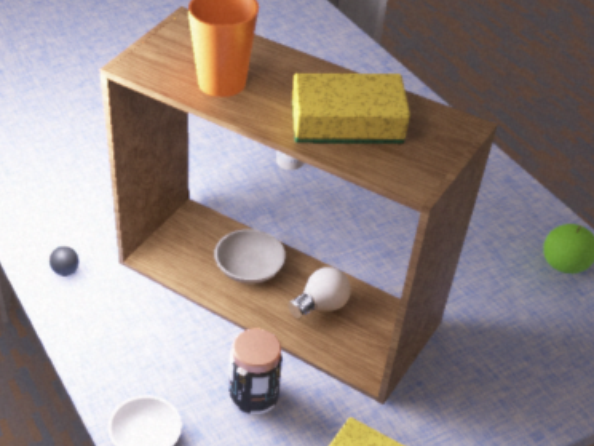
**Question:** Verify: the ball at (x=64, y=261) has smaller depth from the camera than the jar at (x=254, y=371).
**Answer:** No

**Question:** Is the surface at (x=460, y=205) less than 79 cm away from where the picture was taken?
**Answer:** No

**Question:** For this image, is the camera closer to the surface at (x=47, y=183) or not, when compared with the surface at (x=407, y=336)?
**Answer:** No

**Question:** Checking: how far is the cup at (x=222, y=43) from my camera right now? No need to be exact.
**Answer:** Around 99 cm

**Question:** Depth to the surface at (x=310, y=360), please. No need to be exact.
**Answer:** Around 120 cm

